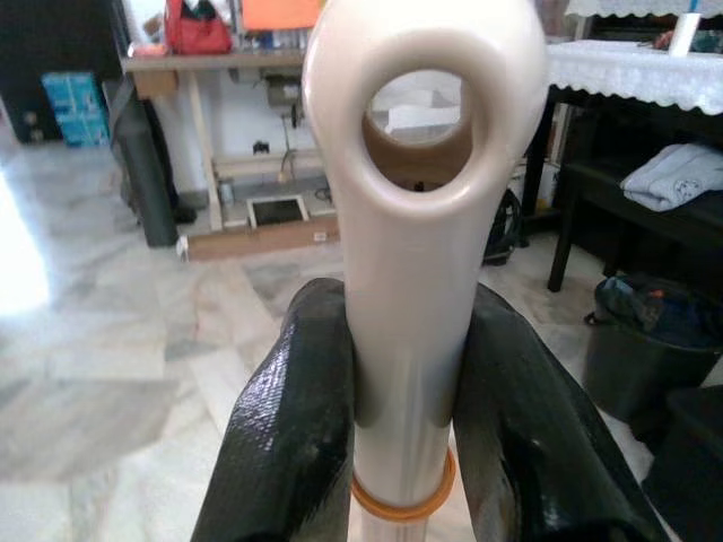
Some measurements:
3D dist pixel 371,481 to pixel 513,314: 4.8cm
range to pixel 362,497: 10.1cm
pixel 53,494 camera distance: 91.5cm
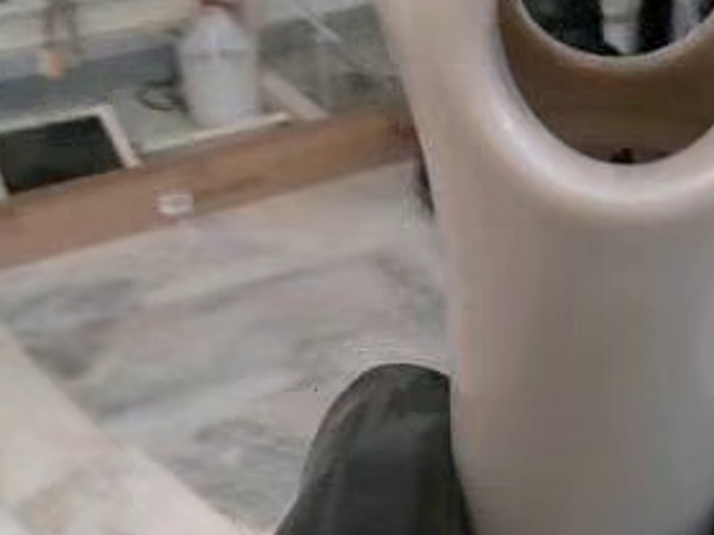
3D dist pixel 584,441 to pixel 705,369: 0.9cm
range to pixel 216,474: 121.9cm
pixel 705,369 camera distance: 6.5cm
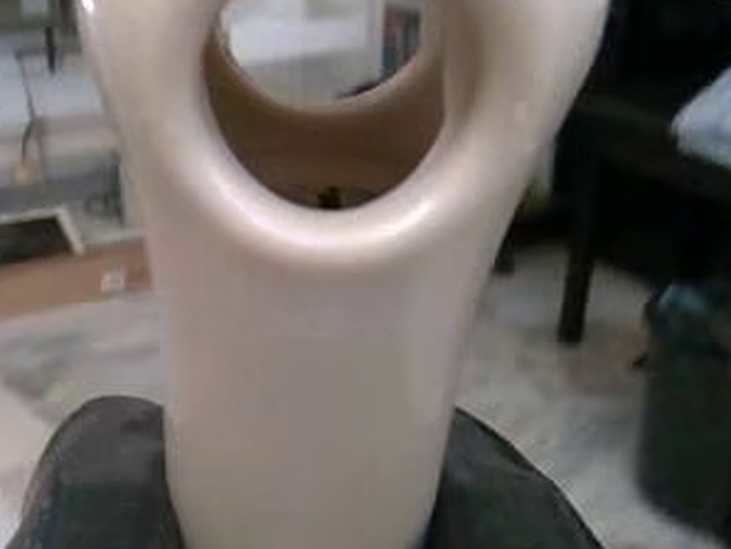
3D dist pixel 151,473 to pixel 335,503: 1.4cm
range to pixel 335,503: 6.9cm
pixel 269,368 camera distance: 6.3cm
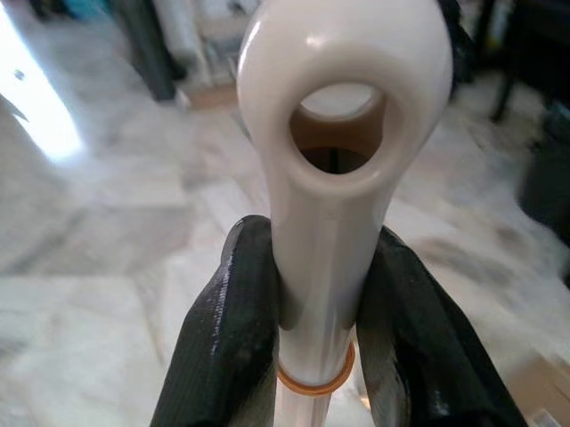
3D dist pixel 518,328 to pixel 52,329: 115.2cm
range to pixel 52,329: 93.8cm
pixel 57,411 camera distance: 81.5cm
